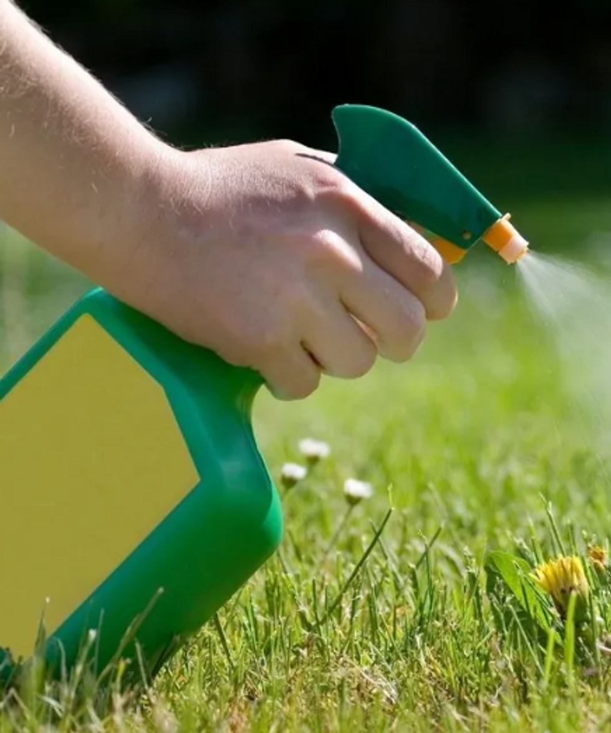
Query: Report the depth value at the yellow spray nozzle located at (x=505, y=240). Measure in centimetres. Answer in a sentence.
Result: It's 77.9 centimetres away.
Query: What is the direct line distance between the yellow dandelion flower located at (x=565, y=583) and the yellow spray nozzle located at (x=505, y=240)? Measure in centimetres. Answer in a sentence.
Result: I'd say 11.9 centimetres.
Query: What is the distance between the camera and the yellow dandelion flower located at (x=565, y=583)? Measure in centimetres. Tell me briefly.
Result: Around 75.5 centimetres.
